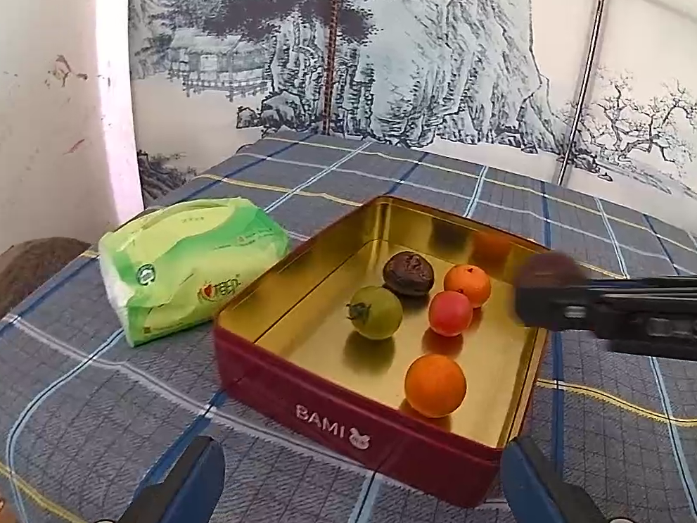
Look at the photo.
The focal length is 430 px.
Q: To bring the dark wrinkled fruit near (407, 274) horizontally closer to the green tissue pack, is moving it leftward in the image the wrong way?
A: no
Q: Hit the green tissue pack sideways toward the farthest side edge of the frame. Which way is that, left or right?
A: right
